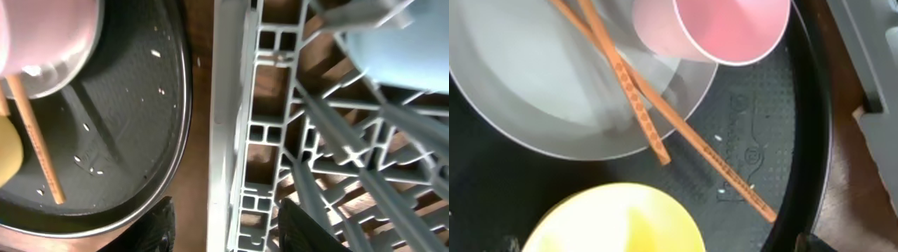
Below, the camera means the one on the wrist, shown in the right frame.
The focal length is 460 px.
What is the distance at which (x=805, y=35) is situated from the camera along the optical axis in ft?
1.17

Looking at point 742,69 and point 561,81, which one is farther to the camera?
point 742,69

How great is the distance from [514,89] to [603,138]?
0.07 meters

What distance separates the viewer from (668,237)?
311 mm

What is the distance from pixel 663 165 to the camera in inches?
13.02

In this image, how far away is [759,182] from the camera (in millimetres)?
365

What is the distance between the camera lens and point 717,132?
347 mm

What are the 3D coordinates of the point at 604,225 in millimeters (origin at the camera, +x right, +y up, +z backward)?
(-47, -67, -312)

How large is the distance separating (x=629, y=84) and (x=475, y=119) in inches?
3.84

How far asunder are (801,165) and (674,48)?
16.6 centimetres

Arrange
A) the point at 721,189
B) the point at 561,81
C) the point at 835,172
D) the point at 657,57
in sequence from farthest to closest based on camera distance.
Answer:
1. the point at 835,172
2. the point at 721,189
3. the point at 657,57
4. the point at 561,81

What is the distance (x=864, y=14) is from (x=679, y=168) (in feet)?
0.58

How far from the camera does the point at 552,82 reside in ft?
0.96

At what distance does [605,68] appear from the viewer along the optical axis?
0.31 metres

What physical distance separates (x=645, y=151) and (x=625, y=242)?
64 millimetres

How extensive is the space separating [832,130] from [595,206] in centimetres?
19.4

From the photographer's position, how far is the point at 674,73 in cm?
32.5

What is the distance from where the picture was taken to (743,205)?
360 millimetres

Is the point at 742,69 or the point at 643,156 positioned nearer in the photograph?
the point at 643,156

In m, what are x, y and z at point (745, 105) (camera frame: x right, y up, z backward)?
(0.055, 0.017, -0.355)

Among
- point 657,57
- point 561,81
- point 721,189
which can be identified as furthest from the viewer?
point 721,189

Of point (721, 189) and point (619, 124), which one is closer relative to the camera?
point (619, 124)

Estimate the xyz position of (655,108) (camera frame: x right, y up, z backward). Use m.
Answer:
(-0.013, 0.012, -0.310)
